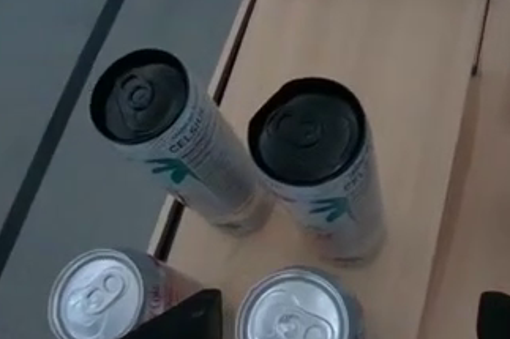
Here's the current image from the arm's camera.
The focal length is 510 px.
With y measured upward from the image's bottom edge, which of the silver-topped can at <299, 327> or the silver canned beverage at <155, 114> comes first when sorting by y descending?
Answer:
the silver canned beverage
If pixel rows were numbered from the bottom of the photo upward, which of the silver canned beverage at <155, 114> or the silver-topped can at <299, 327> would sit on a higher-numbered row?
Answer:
the silver canned beverage
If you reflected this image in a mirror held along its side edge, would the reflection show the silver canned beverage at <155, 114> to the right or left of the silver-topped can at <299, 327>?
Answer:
right
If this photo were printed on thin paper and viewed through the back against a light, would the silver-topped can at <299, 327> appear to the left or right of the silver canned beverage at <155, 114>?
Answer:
left
